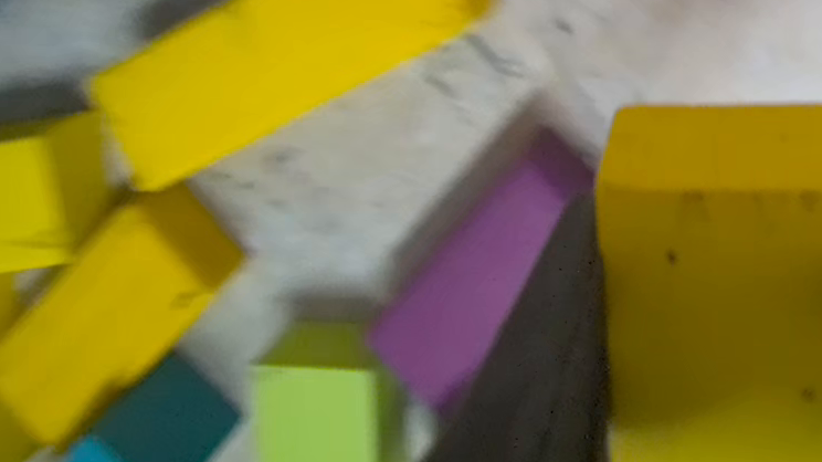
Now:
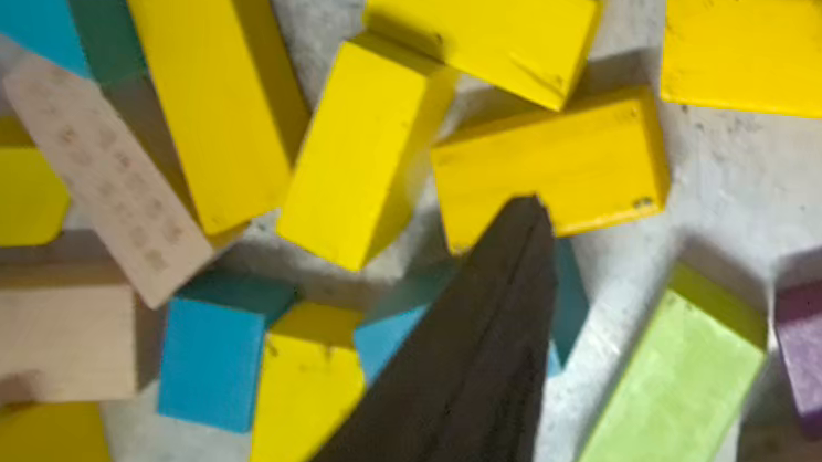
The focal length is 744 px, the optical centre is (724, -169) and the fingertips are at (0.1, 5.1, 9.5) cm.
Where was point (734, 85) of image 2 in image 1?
[204, 137]
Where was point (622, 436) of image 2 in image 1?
out of view
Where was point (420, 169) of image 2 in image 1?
out of view
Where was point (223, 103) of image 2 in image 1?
out of view
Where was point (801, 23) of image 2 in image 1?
[225, 37]
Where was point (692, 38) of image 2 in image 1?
[135, 118]
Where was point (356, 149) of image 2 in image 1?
out of view
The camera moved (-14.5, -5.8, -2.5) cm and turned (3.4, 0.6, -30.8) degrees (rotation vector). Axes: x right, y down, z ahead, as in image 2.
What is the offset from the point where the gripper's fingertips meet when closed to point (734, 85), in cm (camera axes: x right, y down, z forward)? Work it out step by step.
Match in image 1: (204, 137)
Lens distortion: small
Without the rotation = (204, 137) rotated by (-3.4, -0.6, 30.8) degrees = (88, -132)
Disparity in x = 88 - 734 = -646 px
Pixels from centre = 88 - 724 = -636 px
Depth = (focal length · move right - pixels from centre · move ahead) / disparity = (744 · (-14.5) - (-636) · (-2.5)) / (-646) = (-10788 - 1590) / (-646) = -12378 / (-646) = 19.2 cm
Right of the camera ≈ 0.3 cm
Down from the camera ≈ 6.1 cm
From the fingertips = (right, down, depth) - fingertips = (0.3, 6.1, 19.2) - (0.1, 5.1, 9.5) = (0.2, 1.0, 9.7) cm
Would closing now pinch that exact spot? no
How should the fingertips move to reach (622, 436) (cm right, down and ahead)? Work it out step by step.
Match in image 1: out of view, so can't triangulate
Depth ≈ 19.1 cm
Right of the camera ≈ -2.6 cm
Down from the camera ≈ 14.5 cm
From the fingertips = (right, down, depth) - fingertips = (-2.6, 14.5, 19.1) - (0.1, 5.1, 9.5) = (-2.7, 9.4, 9.6) cm
Would closing now pinch that exact spot? no
